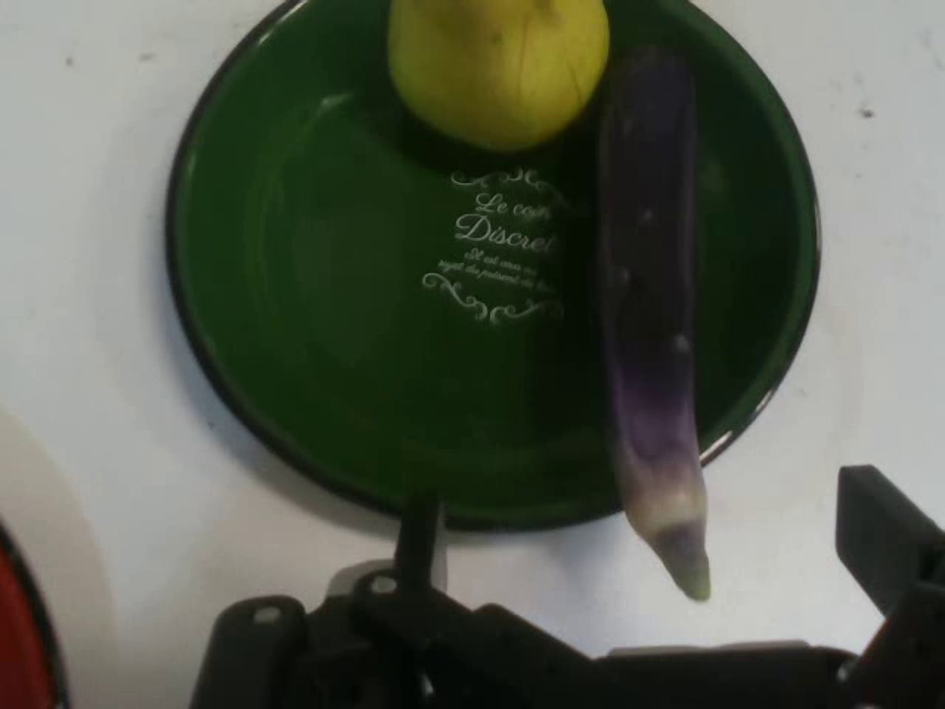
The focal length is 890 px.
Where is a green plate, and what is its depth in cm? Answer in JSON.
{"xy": [381, 279], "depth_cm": 32.8}
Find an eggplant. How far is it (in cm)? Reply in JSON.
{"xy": [647, 244], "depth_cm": 28.6}
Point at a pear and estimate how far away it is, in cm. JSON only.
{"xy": [496, 73], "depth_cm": 30.2}
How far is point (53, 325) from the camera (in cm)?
32.1
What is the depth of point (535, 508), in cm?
27.7
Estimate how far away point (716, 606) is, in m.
0.30
